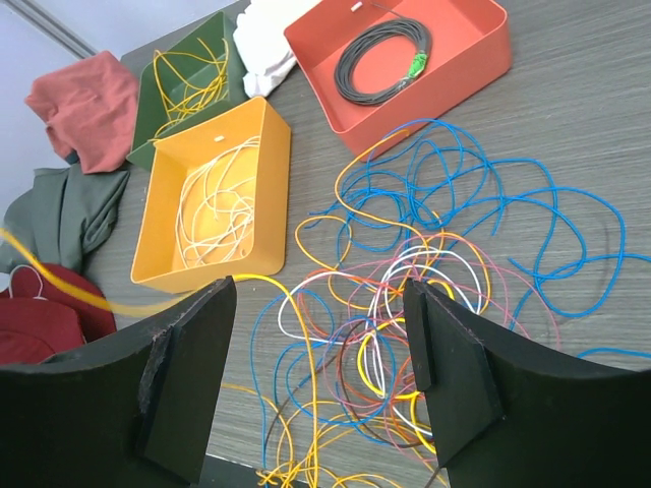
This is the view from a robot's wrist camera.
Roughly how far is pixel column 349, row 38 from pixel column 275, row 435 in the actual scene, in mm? 472 mm
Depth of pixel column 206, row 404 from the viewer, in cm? 11.7 cm
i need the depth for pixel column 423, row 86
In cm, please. 36.5 cm
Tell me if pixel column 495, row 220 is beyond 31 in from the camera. Nope
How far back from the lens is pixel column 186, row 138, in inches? 20.3 in
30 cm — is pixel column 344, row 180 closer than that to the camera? Nope
